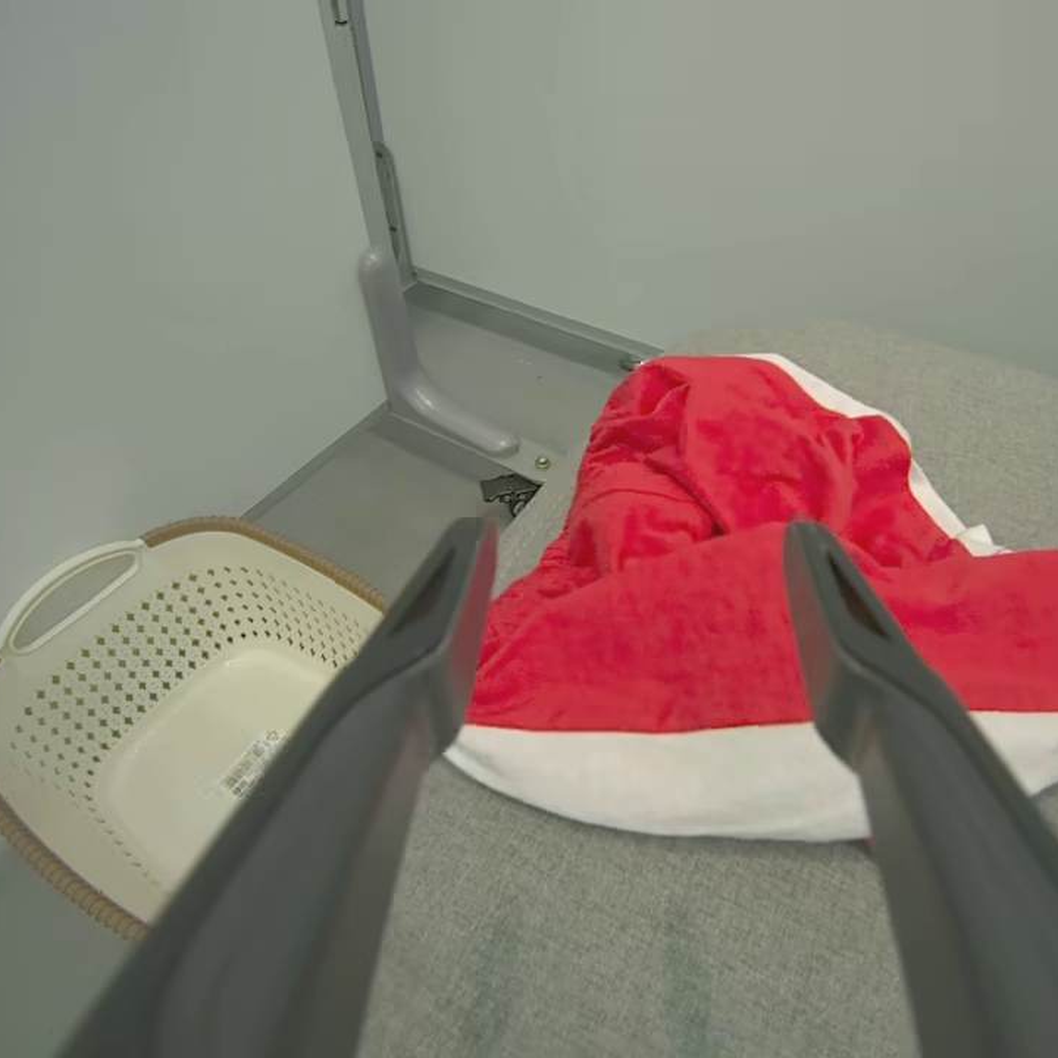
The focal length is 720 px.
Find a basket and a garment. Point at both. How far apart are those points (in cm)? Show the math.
Basket: at (156, 666), depth ≈ 60.2 cm
Garment: at (639, 717), depth ≈ 22.8 cm
Gap across the image ≈ 40.3 cm
Depth gap = 60.2 - 22.8 = 37.4 cm
Straight-line distance = √(gap across the image² + depth gap²) = √(40.3² + 37.4²) = 55.0 cm
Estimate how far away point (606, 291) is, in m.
0.878
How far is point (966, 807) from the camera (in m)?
0.064
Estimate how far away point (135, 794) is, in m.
0.571
